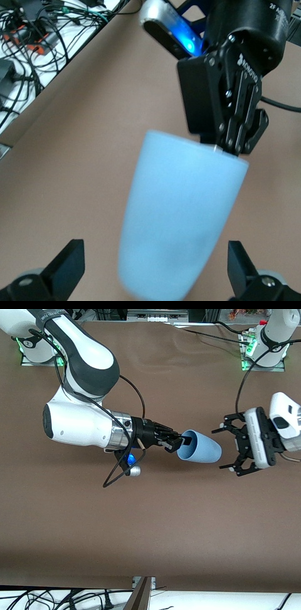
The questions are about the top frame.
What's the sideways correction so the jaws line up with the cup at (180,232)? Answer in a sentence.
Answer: The off-center distance of the cup at (180,232) from the gripper centerline is 15 mm to the right.
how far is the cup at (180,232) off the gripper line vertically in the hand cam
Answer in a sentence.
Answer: In the gripper's frame, the cup at (180,232) sits relative to its pointing line, up or down, at 9 mm up.
